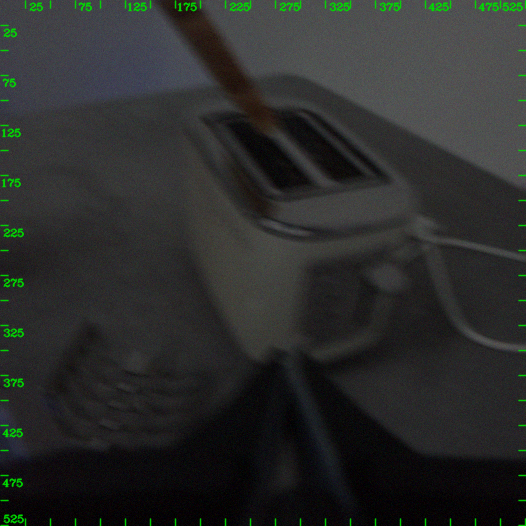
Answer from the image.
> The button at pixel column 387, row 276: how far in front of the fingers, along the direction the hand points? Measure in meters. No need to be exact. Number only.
0.25
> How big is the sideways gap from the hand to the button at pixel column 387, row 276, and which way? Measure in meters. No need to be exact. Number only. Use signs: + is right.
0.07
